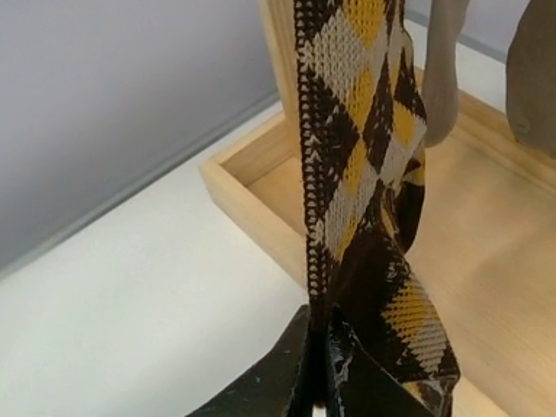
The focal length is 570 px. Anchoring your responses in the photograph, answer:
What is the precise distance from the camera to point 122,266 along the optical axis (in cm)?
55.0

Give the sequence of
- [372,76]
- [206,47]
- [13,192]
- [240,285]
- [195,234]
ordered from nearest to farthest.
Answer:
[372,76] < [240,285] < [195,234] < [13,192] < [206,47]

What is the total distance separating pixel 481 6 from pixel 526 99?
0.346 m

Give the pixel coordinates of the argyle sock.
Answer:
(349, 90)

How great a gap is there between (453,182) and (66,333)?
0.376 m

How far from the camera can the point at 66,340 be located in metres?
0.505

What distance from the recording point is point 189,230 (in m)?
0.562

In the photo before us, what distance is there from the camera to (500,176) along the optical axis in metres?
0.518

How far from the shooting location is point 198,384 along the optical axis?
450 mm

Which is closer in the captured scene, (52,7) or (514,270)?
(514,270)

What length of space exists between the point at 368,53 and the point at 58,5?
0.486m

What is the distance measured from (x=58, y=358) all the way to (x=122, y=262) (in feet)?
0.339

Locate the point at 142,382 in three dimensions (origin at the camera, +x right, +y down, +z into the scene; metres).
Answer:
(-0.108, 0.140, 0.461)

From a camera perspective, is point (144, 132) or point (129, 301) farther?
point (144, 132)

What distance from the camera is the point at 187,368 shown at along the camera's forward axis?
1.512 feet

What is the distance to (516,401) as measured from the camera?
0.380 meters

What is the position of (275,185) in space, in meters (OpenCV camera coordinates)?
(-0.002, -0.023, 0.571)

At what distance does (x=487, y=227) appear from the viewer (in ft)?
1.588
